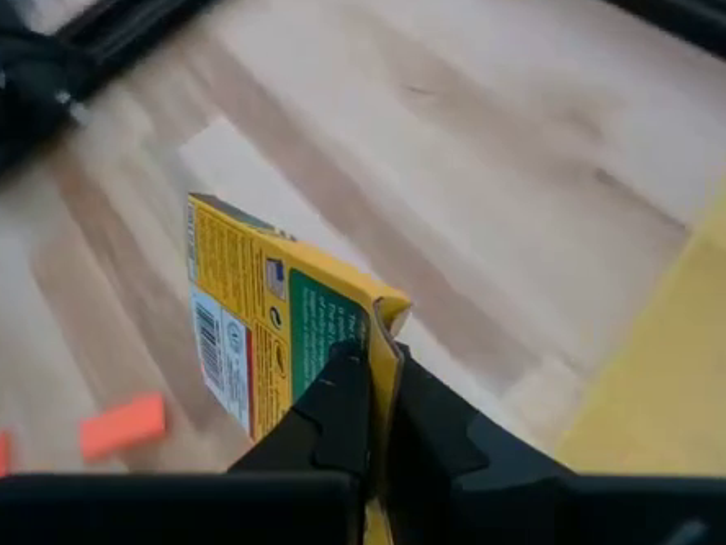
Tell me the depth offset from the yellow-and-green card box at (270, 326) to the spot at (64, 403). (Unit: inches) Round it. Use a full sentence.
Answer: Along the viewing axis, the spot at (64, 403) lies beyond the yellow-and-green card box at (270, 326) by 7 in.
What is the depth value of the spot at (458, 53) in inches? Round it. Use a full sentence.
Answer: Along the camera's viewing axis, the spot at (458, 53) is 14 in out.
Can you tell how much farther the camera is from the spot at (149, 23) than from the spot at (586, 117) in inches? Round it. Use a full sentence.
Answer: Taking the spot at (586, 117) as the reference, the spot at (149, 23) is farther away by 4 in.
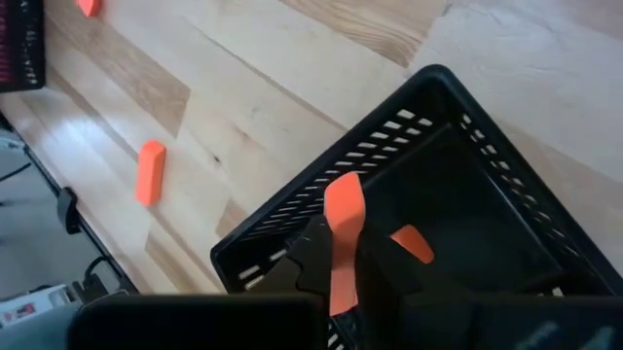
Tell me the depth offset from the orange stick at (343, 238) to the spot at (211, 77). (Unit: inches) Round it. Use a full sentence.
Answer: Along the viewing axis, the spot at (211, 77) lies beyond the orange stick at (343, 238) by 6 in.
What is the depth value of the spot at (520, 287) in inches? Round it. Use a full sentence.
Answer: Along the camera's viewing axis, the spot at (520, 287) is 6 in out.
